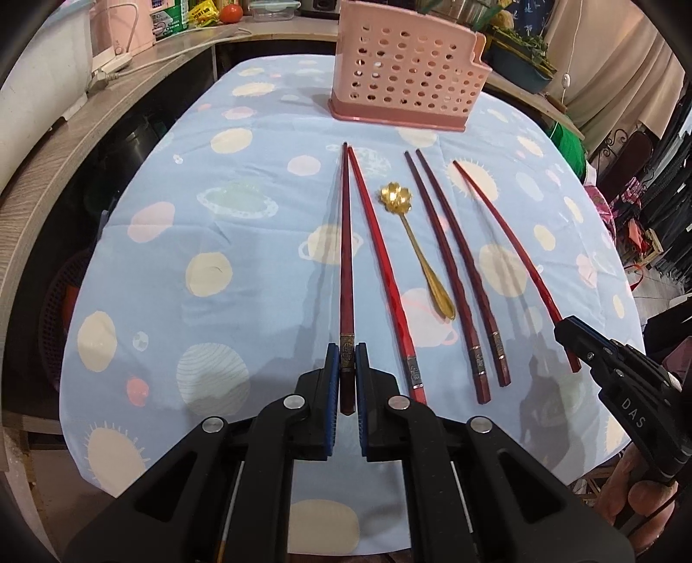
Q: In this picture, how far from the camera is point (251, 401)? (Unit: metres) Leave out the unit.
A: 0.134
Q: Report the depth value at point (231, 359). (Unit: metres) Leave out the unit.
A: 0.143
Q: For this image, determine the depth of point (399, 276). (Unit: metres) Leave out the unit.
A: 0.184
Q: I'd like the distance from the camera to point (369, 456). (Unit: metres) Leave out the unit.
A: 0.066
Q: Under 0.08 metres from the camera, point (305, 331)? (Y/N)
A: N
Q: does the camera sit more than 0.03 metres from point (379, 443)
(Y/N)
A: Y
